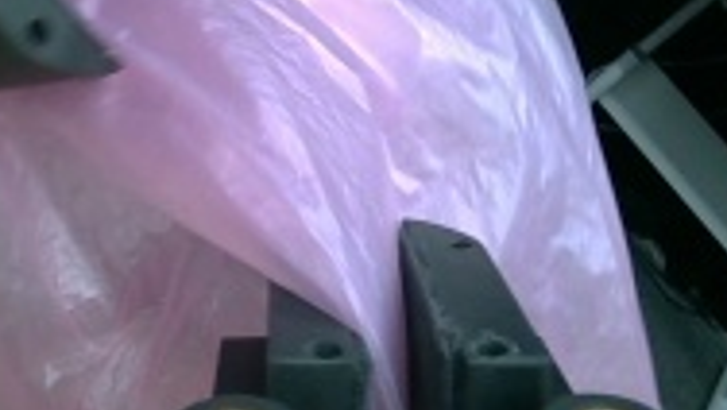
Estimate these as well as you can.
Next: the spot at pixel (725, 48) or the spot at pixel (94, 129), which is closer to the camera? the spot at pixel (94, 129)
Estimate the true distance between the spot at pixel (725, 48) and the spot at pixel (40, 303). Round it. 196 cm
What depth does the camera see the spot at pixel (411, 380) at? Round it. 8 cm
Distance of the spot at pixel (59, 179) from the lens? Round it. 10 cm
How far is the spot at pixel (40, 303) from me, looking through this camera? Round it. 10 cm
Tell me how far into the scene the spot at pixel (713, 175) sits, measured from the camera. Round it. 192 cm
